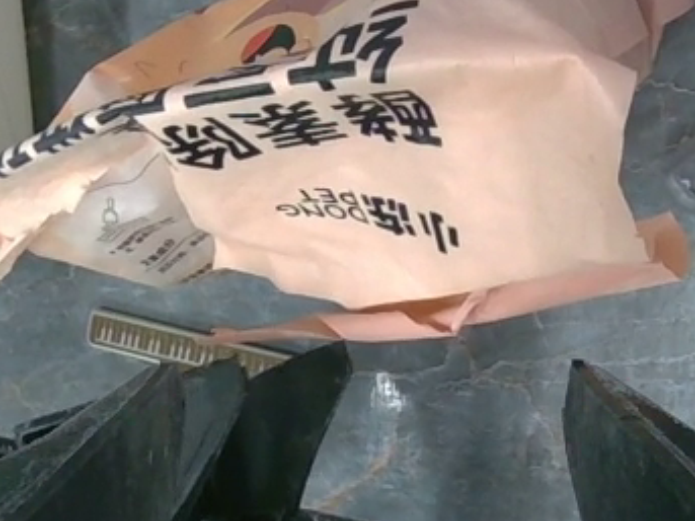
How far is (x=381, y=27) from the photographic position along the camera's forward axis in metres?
0.19

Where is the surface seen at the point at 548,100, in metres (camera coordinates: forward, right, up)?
(0.176, 0.041, 0.032)

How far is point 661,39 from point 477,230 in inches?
6.52

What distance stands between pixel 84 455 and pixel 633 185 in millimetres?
295

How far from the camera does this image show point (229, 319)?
0.46m

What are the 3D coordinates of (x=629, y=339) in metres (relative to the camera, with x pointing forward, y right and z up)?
(0.369, 0.121, -0.034)

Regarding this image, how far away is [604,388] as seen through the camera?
0.414 feet

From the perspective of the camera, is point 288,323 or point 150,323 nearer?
point 288,323

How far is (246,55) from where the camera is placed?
1.005 feet

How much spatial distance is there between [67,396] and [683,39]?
15.49 inches

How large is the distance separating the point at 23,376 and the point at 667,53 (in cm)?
41.3

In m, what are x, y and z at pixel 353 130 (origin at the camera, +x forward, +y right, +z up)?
(0.216, 0.002, 0.032)

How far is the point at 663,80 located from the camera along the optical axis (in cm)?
33.6

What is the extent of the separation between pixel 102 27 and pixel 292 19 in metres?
0.18

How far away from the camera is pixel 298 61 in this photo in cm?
19.5

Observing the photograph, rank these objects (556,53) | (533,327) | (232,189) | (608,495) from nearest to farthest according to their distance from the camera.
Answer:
(608,495) → (556,53) → (232,189) → (533,327)

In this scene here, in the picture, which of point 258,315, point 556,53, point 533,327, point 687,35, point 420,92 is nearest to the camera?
point 556,53

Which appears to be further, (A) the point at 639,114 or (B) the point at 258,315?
(B) the point at 258,315

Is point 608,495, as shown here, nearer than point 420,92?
Yes

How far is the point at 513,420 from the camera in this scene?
0.40m

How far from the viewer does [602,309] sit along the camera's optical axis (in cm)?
37.1

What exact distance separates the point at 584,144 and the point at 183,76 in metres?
0.20

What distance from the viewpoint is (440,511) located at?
1.427ft
